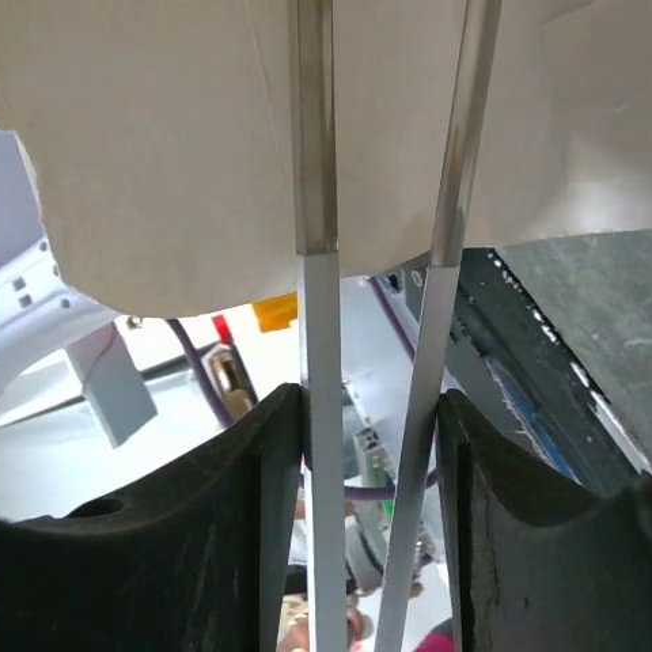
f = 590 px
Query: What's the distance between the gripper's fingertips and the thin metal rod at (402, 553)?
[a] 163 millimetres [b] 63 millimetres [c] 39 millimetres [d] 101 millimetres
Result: c
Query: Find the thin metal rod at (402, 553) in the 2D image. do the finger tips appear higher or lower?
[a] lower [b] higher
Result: b
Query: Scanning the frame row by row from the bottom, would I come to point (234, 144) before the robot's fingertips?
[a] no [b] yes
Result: a
